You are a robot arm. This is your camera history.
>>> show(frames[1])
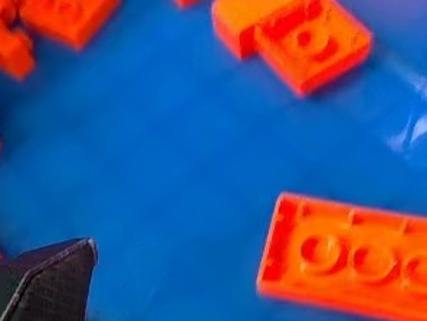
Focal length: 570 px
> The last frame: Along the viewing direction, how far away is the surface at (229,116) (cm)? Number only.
21.0
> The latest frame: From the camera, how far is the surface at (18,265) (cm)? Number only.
7.9
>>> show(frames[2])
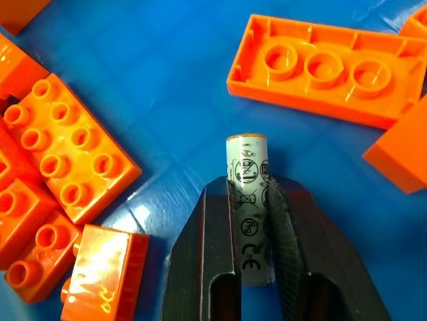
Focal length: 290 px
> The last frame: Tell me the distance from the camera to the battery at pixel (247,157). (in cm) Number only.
9.4
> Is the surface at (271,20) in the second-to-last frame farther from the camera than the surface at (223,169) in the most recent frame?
Yes.
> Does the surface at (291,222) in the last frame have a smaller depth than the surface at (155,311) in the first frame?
Yes.
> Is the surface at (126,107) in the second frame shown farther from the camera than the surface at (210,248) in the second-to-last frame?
No.
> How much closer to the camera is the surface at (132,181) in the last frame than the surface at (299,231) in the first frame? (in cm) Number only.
6.2
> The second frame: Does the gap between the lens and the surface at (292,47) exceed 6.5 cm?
Yes.
